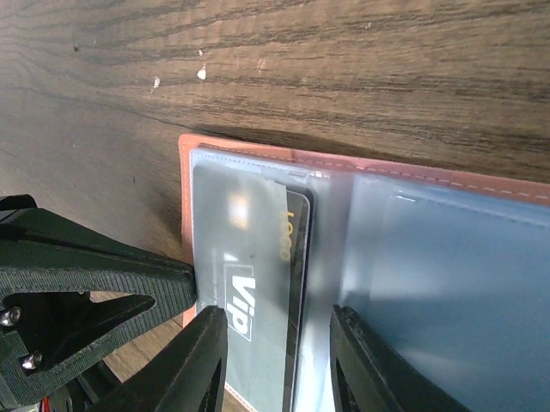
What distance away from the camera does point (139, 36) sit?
0.510 feet

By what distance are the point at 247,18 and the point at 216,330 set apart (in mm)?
99

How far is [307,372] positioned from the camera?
4.09 inches

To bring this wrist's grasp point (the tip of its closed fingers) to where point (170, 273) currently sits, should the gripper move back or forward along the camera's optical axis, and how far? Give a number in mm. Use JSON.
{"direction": "forward", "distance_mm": 38}

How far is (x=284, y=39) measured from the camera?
103mm

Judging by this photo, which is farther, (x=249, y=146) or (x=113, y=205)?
(x=113, y=205)

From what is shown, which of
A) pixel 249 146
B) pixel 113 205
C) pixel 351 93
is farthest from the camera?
pixel 113 205

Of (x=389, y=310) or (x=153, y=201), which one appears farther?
(x=153, y=201)

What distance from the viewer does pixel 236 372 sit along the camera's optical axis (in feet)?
0.418

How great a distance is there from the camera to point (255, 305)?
11.3 cm

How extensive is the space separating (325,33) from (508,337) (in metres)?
0.087

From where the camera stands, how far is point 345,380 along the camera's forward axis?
8.5cm

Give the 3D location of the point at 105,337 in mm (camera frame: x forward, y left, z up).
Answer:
(131, 66, -52)

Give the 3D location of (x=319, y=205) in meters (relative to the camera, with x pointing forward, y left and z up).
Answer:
(0.092, -0.013, 0.000)

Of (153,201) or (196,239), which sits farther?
(153,201)

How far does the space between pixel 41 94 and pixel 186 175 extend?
19.3cm

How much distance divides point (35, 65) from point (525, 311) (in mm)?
324

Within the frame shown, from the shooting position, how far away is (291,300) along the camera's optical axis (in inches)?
4.00

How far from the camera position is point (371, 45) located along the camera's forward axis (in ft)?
0.281

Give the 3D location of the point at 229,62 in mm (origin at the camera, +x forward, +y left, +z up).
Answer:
(119, 16, 51)

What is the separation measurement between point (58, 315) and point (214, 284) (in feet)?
0.246

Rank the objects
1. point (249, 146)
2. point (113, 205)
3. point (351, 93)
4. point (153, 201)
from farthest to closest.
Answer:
point (113, 205) → point (153, 201) → point (249, 146) → point (351, 93)

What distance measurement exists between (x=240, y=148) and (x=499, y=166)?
7.7cm

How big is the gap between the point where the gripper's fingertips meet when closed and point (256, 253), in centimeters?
2.4

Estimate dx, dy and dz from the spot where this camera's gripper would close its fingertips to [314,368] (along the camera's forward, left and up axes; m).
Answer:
(0.007, -0.011, -0.015)

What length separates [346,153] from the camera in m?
0.095

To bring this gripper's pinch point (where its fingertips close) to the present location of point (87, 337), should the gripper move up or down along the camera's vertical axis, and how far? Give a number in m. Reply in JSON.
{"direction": "down", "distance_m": 0.020}
